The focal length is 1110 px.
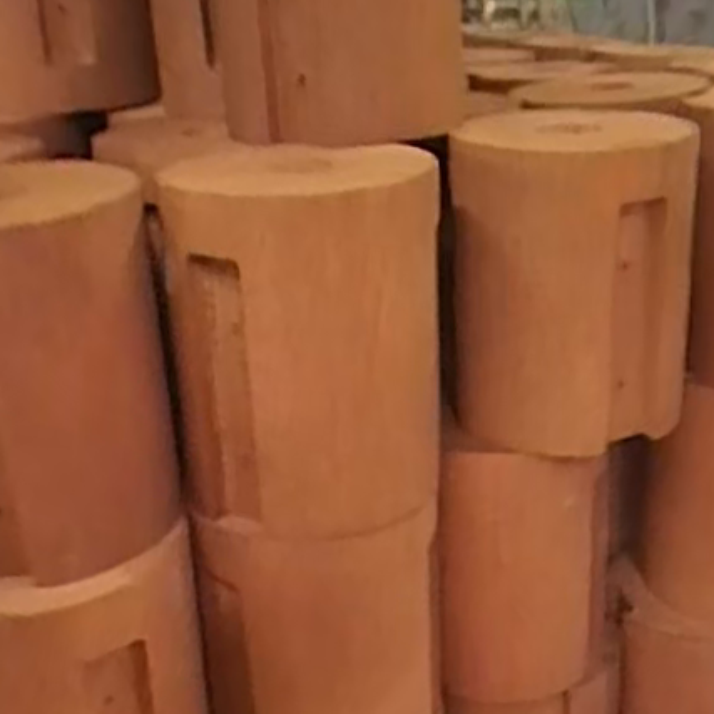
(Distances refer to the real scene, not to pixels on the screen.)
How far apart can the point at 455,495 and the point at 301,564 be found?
7.3 cm

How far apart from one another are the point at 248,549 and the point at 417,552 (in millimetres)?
51

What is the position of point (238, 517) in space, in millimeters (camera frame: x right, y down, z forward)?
(-35, 47, 330)

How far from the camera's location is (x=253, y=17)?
349 mm

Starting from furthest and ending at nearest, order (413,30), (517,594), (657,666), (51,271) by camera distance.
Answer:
(657,666)
(517,594)
(413,30)
(51,271)

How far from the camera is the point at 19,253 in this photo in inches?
10.63

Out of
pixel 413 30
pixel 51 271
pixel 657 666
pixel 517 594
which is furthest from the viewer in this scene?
pixel 657 666

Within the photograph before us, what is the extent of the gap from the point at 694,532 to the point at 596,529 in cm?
6.1

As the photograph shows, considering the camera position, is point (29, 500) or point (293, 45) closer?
point (29, 500)

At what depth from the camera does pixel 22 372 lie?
0.281 metres

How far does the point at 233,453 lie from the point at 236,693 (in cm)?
8.8

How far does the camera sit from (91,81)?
0.447 meters

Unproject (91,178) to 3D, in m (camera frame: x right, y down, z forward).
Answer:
(-0.075, -0.050, 0.316)

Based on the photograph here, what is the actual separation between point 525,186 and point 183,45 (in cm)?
16.5

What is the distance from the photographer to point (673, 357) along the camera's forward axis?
369 millimetres

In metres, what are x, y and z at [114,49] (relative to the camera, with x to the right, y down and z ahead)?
(-0.096, -0.122, 0.442)

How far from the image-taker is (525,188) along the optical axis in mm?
330

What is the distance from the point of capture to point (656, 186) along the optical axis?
33.3 centimetres

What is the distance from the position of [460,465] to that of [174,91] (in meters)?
0.192

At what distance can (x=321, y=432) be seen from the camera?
12.06 inches

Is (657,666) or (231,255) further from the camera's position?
(657,666)

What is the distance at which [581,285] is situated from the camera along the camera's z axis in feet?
1.118
